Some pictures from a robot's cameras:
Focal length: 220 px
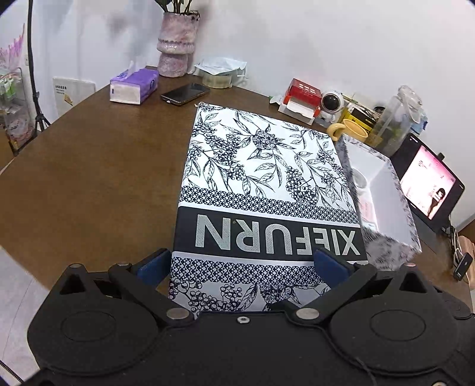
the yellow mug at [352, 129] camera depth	0.621m
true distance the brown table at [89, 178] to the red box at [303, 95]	0.608m
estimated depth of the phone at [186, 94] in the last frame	0.564m
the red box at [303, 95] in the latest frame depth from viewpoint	0.615m
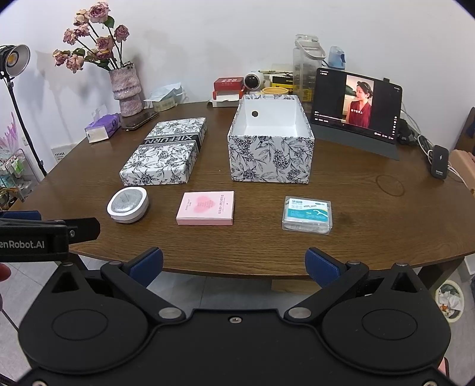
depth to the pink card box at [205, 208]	0.366m
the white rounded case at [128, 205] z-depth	0.366m
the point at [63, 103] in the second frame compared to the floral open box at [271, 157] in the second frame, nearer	the floral open box at [271, 157] in the second frame
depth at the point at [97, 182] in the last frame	0.495m
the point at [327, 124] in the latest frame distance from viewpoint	0.613m
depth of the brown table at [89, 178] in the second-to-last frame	0.319m
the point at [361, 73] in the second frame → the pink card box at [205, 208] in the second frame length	0.859m
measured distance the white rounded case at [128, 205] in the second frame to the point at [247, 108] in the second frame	0.420m
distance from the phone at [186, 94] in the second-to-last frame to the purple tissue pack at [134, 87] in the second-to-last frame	0.156m
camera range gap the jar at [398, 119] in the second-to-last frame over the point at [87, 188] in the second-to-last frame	0.209m
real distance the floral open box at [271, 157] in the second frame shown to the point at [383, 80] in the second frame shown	0.776m
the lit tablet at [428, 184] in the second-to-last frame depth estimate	0.494m
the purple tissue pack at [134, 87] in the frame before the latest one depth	0.453m
